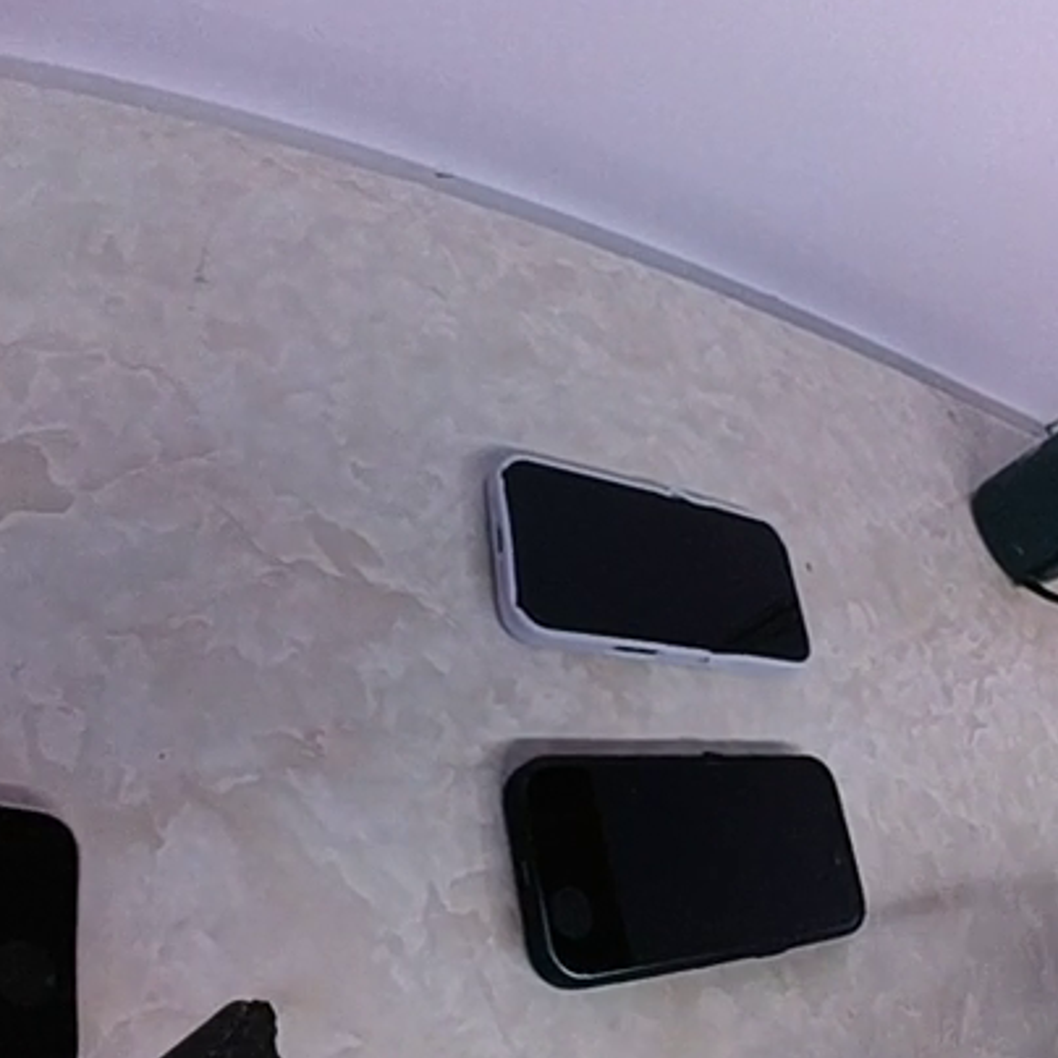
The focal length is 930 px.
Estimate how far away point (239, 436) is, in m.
0.284
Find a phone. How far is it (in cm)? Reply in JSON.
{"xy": [656, 860], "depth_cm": 30.3}
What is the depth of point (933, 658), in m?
0.488
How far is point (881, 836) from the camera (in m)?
0.397
